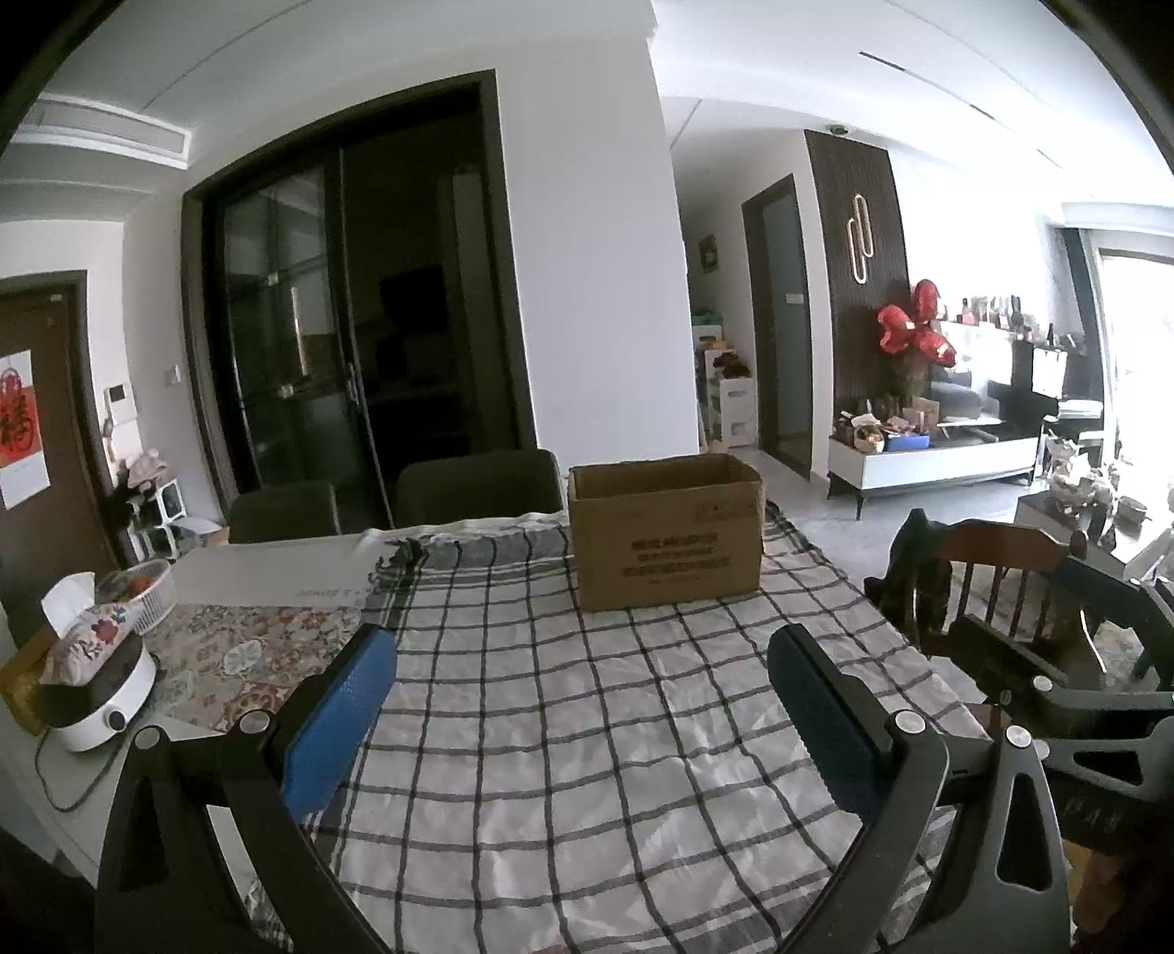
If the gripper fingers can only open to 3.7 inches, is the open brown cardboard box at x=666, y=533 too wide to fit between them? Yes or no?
yes
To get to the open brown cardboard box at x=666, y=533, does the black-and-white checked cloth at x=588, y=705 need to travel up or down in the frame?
up
